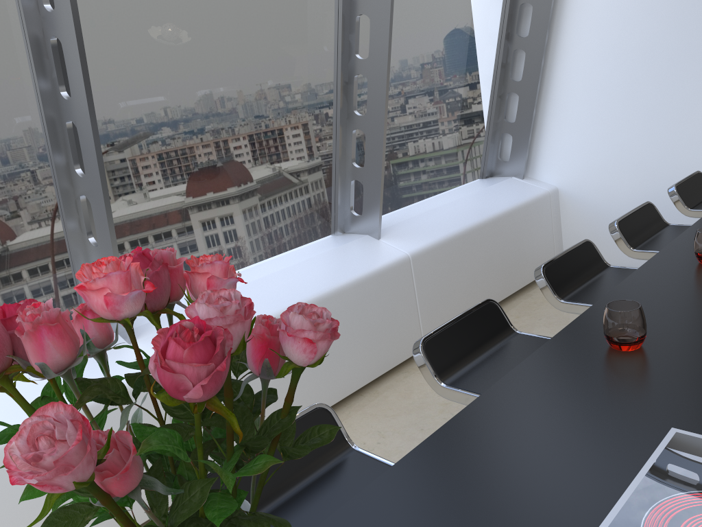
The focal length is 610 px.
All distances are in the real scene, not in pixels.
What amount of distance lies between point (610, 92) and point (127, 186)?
307cm

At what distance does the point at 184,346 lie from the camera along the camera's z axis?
17.8 inches

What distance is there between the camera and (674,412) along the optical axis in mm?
1178

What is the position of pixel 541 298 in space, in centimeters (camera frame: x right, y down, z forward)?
(130, 24, 413)

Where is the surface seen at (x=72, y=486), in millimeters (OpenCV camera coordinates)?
(-186, 149, 406)

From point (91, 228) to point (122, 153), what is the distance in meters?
0.34

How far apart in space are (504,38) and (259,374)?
4145 millimetres

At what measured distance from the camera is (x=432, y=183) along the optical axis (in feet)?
14.0

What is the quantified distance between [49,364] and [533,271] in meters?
4.10

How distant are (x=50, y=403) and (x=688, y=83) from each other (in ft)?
13.3

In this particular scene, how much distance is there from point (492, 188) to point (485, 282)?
803 millimetres

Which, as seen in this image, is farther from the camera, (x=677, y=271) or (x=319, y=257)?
(x=319, y=257)

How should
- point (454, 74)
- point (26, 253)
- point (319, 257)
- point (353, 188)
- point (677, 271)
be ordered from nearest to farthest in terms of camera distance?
point (677, 271)
point (26, 253)
point (319, 257)
point (353, 188)
point (454, 74)

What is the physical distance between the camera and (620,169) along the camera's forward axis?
4.07 metres

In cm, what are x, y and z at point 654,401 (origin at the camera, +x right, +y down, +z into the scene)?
(61, 28, 123)

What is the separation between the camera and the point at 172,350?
0.45 metres

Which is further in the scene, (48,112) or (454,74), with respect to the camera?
(454,74)

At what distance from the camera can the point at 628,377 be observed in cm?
133

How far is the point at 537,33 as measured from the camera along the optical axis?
410 cm

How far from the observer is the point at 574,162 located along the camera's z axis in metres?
4.29

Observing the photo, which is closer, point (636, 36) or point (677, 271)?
point (677, 271)

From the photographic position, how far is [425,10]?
359 cm

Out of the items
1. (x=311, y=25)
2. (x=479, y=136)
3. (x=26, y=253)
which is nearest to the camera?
(x=26, y=253)
